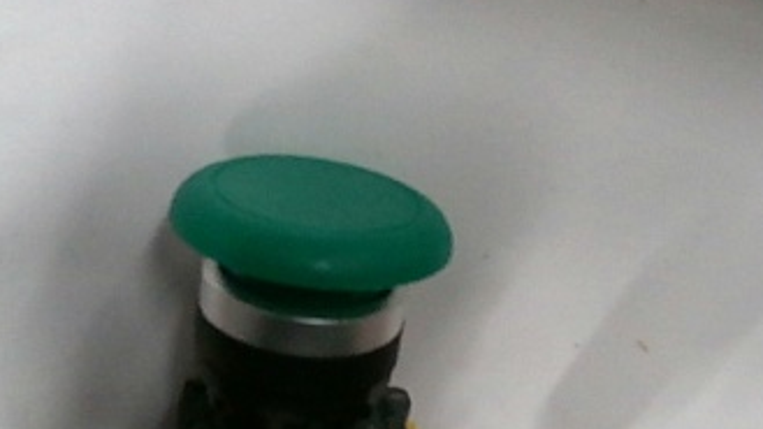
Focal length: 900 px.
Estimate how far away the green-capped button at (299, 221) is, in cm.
12.2
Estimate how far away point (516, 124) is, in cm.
14.9
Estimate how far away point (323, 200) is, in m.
0.126
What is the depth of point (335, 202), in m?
0.126
